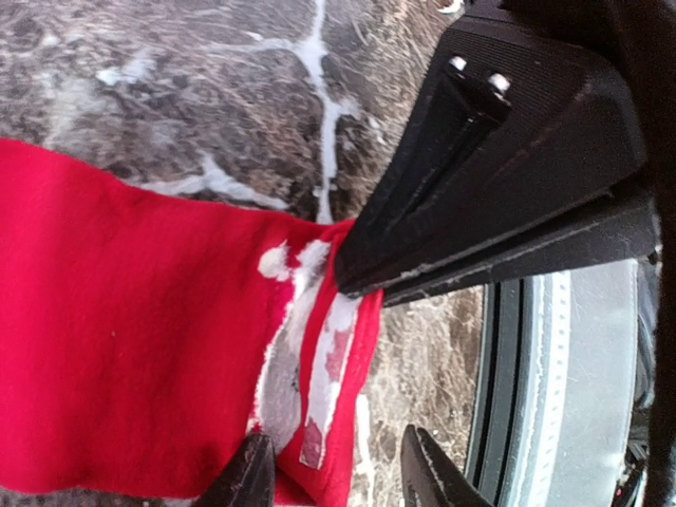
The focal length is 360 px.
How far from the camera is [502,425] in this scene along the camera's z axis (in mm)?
169

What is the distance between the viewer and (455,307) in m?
0.154

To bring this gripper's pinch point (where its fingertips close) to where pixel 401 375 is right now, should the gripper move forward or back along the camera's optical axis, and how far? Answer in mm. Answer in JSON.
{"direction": "forward", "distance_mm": 41}

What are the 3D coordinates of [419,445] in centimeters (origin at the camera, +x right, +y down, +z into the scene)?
(2.1, 4.5, 7.6)

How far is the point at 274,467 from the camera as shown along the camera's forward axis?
0.300 feet

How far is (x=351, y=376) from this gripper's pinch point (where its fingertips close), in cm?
2.2

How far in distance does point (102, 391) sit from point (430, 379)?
11.9 cm

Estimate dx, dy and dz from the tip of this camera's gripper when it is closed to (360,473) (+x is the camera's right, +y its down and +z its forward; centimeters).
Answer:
(0.9, 2.7, 2.5)

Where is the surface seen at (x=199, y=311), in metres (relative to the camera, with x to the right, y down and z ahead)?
(-0.033, 0.014, 0.087)

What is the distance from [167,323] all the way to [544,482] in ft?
0.889

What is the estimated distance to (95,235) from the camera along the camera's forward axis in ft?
0.244

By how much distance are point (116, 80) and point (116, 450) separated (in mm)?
100

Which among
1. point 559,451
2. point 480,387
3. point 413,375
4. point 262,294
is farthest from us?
point 559,451

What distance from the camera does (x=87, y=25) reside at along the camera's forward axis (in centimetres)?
7.8

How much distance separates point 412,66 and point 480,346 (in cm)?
14.3

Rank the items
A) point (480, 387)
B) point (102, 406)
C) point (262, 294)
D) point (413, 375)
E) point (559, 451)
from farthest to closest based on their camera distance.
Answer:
1. point (559, 451)
2. point (480, 387)
3. point (413, 375)
4. point (262, 294)
5. point (102, 406)

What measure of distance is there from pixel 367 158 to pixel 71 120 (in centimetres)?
10.2

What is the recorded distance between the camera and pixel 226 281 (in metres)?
0.093

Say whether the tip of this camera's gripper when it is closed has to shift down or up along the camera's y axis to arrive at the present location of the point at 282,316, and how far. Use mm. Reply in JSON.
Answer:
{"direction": "up", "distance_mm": 35}

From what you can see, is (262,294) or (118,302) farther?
(262,294)

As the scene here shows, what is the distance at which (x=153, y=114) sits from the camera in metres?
0.091

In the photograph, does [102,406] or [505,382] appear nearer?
[102,406]

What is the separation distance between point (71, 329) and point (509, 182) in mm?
94

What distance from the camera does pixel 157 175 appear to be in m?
0.090

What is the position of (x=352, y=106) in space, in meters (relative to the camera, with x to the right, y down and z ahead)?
(0.009, -0.058, 0.134)

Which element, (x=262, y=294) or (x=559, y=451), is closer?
(x=262, y=294)

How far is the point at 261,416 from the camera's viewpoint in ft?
0.304
